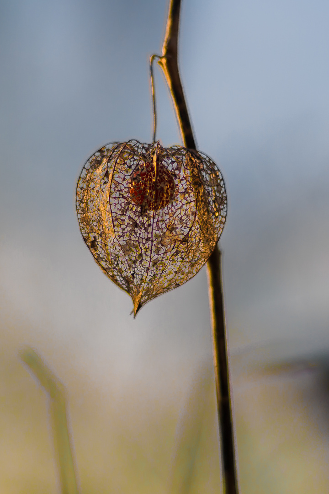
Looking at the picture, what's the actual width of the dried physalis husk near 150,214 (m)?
Best guess: 0.042m.

